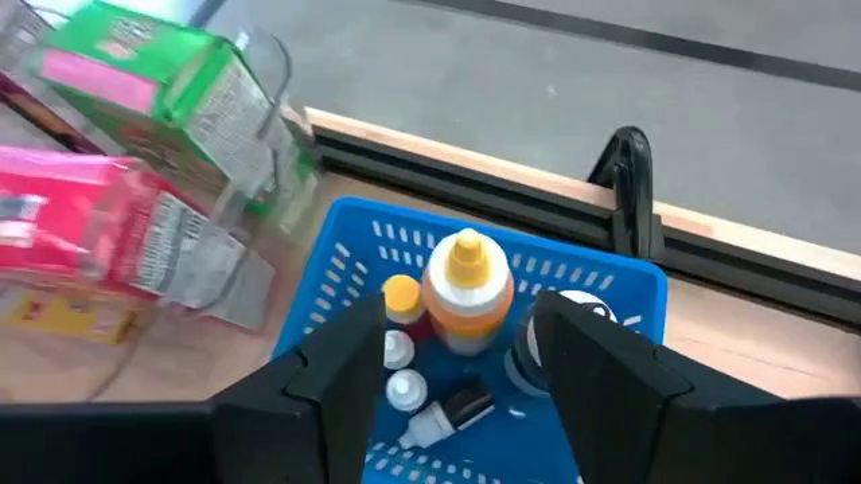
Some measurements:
where's the bin among small white bottles at [400, 370] from the tool tip, lateral vertical and depth
I need it in meters. Answer in a sentence. Answer: The displacement from the fingertips to the bin among small white bottles at [400, 370] in the end-effector frame is 0.025 metres to the left, 0.081 metres down and 0.087 metres forward.
Would the gripper still be short of the orange-yellow squeeze bottle at [467, 288] after advancing 0.087 metres in the direction it points? Answer: no
Is the gripper going to be short of the blue bin at [338, 242] even after moving 0.2 metres in the direction it points? Answer: no
how far is the blue bin at [338, 242] off the gripper centerline, left or right in meters? Answer in a sentence. Answer: I need to move sideways to line up with the blue bin at [338, 242], and the move is 0.055 metres to the left.
